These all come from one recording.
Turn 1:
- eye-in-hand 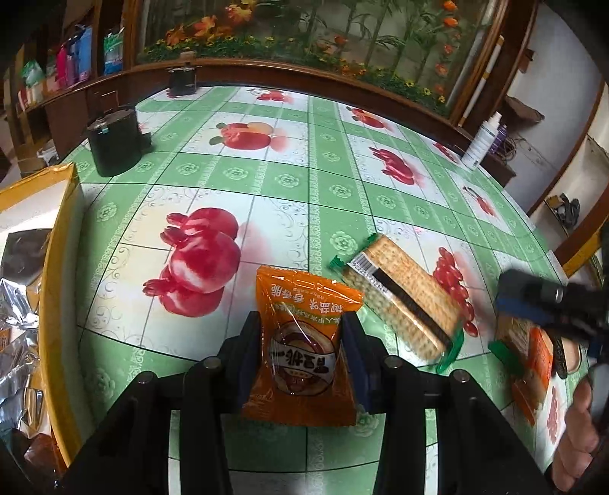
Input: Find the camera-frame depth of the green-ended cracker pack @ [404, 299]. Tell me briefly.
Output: Maybe 0.136 m.
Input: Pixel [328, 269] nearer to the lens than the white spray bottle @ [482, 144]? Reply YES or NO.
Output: YES
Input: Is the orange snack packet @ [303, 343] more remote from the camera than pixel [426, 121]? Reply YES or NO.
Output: NO
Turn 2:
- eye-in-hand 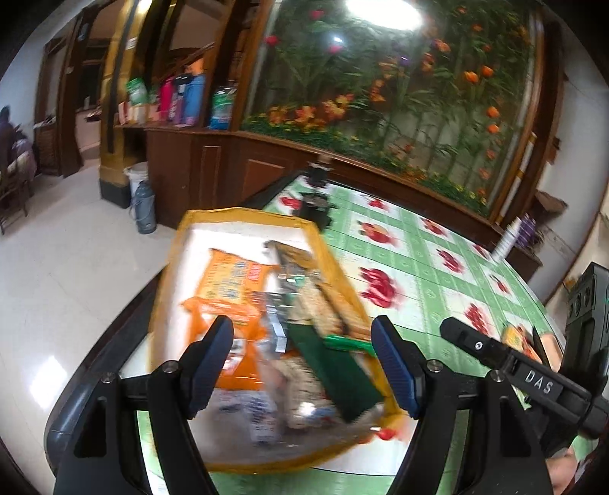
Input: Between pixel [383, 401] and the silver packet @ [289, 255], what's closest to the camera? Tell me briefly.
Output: Pixel [383, 401] is closest.
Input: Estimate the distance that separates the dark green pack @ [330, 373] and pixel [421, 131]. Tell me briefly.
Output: It comes to 1.439 m.
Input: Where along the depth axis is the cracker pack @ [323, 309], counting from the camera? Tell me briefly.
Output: Roughly 0.209 m from the viewpoint.
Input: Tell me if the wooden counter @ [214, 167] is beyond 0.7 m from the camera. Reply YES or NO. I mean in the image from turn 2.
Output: YES
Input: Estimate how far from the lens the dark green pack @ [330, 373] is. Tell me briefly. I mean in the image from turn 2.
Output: About 0.157 m from the camera.
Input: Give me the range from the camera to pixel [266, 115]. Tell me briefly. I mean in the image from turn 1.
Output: About 0.304 m.
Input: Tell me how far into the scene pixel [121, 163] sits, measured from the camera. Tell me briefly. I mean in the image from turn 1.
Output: Estimated at 0.167 m.
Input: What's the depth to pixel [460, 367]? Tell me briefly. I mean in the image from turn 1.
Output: Around 0.133 m.
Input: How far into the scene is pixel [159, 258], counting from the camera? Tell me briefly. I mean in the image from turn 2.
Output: Maybe 1.267 m.
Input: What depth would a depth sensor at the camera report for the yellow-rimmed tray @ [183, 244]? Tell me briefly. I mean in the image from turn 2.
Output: That's 0.268 m.
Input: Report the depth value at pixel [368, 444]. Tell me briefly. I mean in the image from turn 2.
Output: 0.152 m, roughly.
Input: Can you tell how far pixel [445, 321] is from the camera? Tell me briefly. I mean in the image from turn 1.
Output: The depth is 0.133 m.
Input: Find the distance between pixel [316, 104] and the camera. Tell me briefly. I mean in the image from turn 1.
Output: Roughly 0.384 m from the viewpoint.
